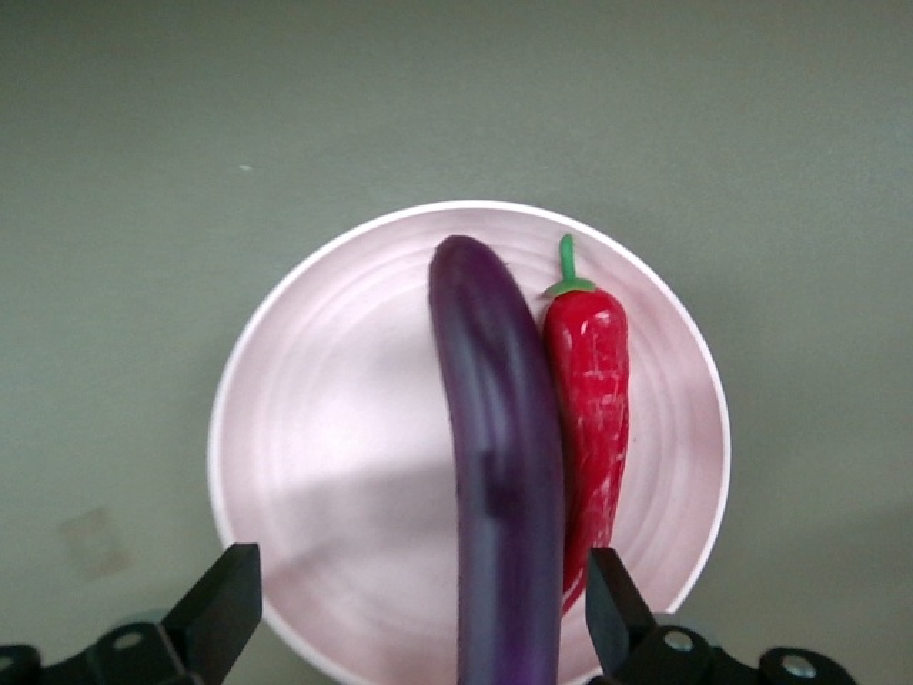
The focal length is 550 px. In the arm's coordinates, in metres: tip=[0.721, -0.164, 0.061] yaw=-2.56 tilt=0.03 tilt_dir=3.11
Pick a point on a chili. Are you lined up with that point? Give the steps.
Chili: pixel (588, 414)
Going straight down, the gripper lands at: (432, 481)
Gap right in the picture ≈ 0.057 m
Gap up in the picture ≈ 0.033 m
Picture right, in the arm's axes = (cos(yaw), sin(yaw)) = (cos(-2.56), sin(-2.56)) = (-0.836, -0.549)
Picture up, in the arm's axes = (-sin(yaw), cos(yaw)) = (0.549, -0.836)
Move = gap right * picture right + gap up * picture up = 0.057 * (-0.836, -0.549) + 0.033 * (0.549, -0.836) = (-0.030, -0.059) m
Goal = tip + move = (0.721, -0.164) + (-0.030, -0.059) = (0.691, -0.223) m
Distance to move = sqrt((-0.030)^2 + (-0.059)^2) = 0.066 m
Lined up (within 0.02 m)? 0.066 >= 0.02, so no
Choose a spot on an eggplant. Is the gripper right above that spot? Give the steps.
Eggplant: pixel (498, 471)
Going straight down, the gripper lands at: (432, 481)
Gap right in the picture ≈ 0.023 m
Gap up in the picture ≈ 0.019 m
Picture right, in the arm's axes = (cos(yaw), sin(yaw)) = (cos(-2.56), sin(-2.56)) = (-0.836, -0.549)
Picture up, in the arm's axes = (-sin(yaw), cos(yaw)) = (0.549, -0.836)
Move = gap right * picture right + gap up * picture up = 0.023 * (-0.836, -0.549) + 0.019 * (0.549, -0.836) = (-0.009, -0.029) m
Goal = tip + move = (0.721, -0.164) + (-0.009, -0.029) = (0.712, -0.193) m
Distance to move = sqrt((-0.009)^2 + (-0.029)^2) = 0.030 m
Lined up (within 0.02 m)? 0.030 >= 0.02, so no
